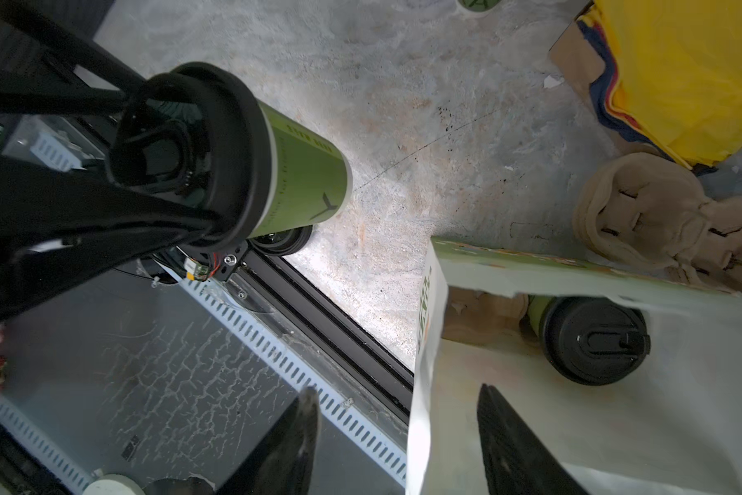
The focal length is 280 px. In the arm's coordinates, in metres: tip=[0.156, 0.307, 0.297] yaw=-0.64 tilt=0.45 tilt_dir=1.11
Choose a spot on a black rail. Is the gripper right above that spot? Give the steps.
Black rail: at (333, 317)
Where the gripper would land: (413, 278)
Error right in the image ≈ -0.117 m
Error up in the image ≈ -0.057 m
Image right, in the arm's axes = (cos(yaw), sin(yaw)) = (cos(-0.64), sin(-0.64)) = (0.802, -0.597)
Image up, in the arm's axes = (-sin(yaw), cos(yaw)) = (0.597, 0.802)
Move = error right · image right + error up · image up = -0.117 · (0.802, -0.597) + (-0.057) · (0.597, 0.802) = (-0.128, 0.024) m
New position = tip + move = (0.156, 0.307) + (-0.128, 0.024) = (0.028, 0.331) m
Distance to move = √((-0.128)² + 0.024²) = 0.130 m
Lined up (within 0.02 m)? 0.130 ≥ 0.02, so no
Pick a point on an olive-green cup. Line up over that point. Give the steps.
Olive-green cup: at (299, 171)
Where the gripper would land: (413, 278)
Error right in the image ≈ -0.063 m
Error up in the image ≈ 0.089 m
Image right, in the arm's axes = (cos(yaw), sin(yaw)) = (cos(-0.64), sin(-0.64)) = (0.802, -0.597)
Image up, in the arm's axes = (-sin(yaw), cos(yaw)) = (0.597, 0.802)
Move = error right · image right + error up · image up = -0.063 · (0.802, -0.597) + 0.089 · (0.597, 0.802) = (0.003, 0.109) m
New position = tip + move = (0.156, 0.307) + (0.003, 0.109) = (0.159, 0.416) m
Distance to move = √(0.003² + 0.109²) = 0.109 m
Already lined up (within 0.02 m)? 0.109 ≥ 0.02, so no
